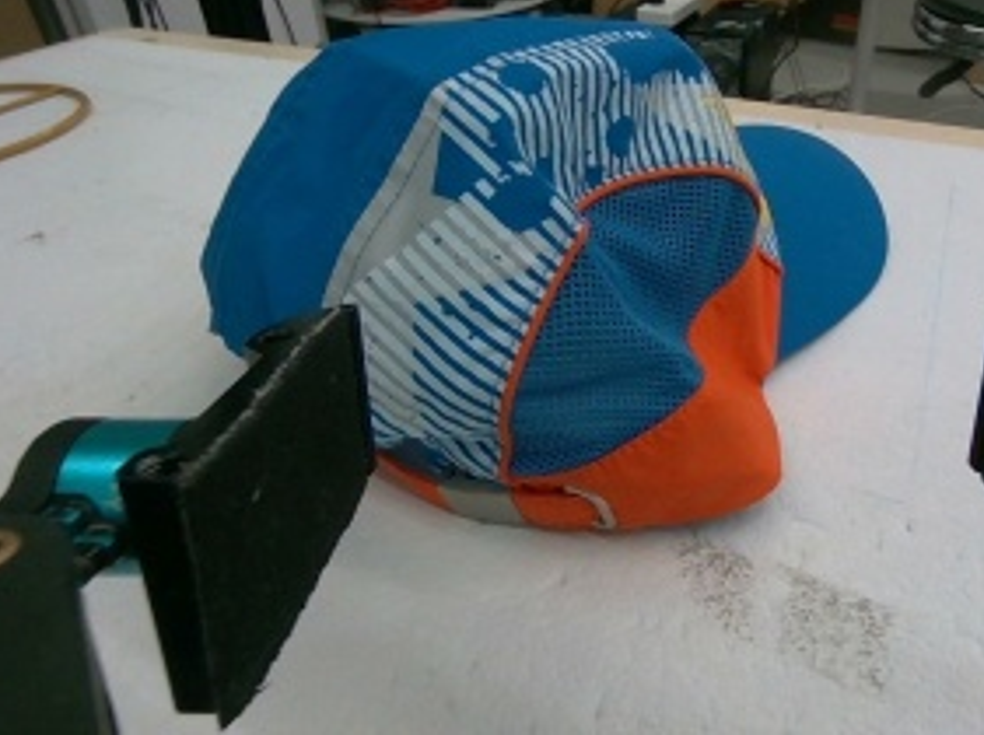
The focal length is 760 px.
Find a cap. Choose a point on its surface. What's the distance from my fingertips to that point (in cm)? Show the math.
Where the fingertips would meet: pixel (652, 358), depth ≈ 11.2 cm
Cap: pixel (506, 187), depth ≈ 16.0 cm
Ahead = object depth - fingertip depth = 16.0 - 11.2 = 4.8 cm
Right of the fingertips ≈ -2.7 cm
Down from the fingertips ≈ -3.3 cm
Distance = sqrt(ahead^2 + right^2 + down^2) = sqrt(4.8^2 + (-2.7)^2 + (-3.3)^2) = 6.4 cm
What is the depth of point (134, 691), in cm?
16.2
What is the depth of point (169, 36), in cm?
63.7
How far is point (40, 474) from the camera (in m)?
0.07
